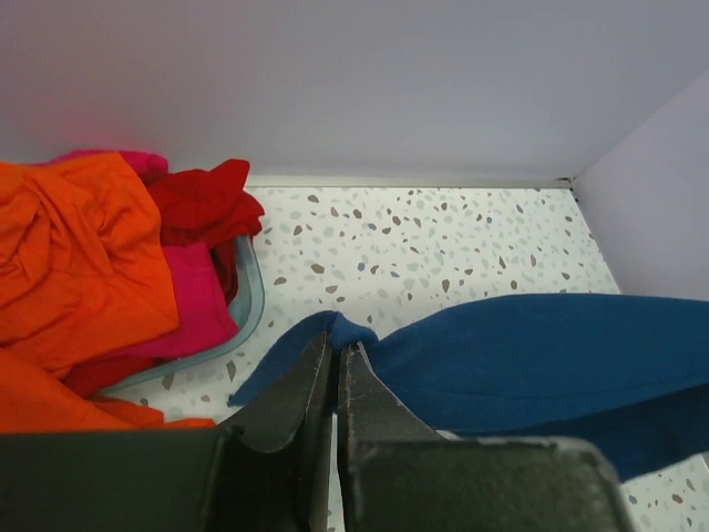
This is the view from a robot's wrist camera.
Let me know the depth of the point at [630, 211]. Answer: Around 88.0 centimeters.
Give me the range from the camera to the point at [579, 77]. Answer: It's about 67.8 centimeters away.
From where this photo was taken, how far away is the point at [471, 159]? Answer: 81.4 centimeters, roughly.
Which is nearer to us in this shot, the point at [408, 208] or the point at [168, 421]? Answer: It's the point at [168, 421].
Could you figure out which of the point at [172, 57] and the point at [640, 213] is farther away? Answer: The farther one is the point at [640, 213].
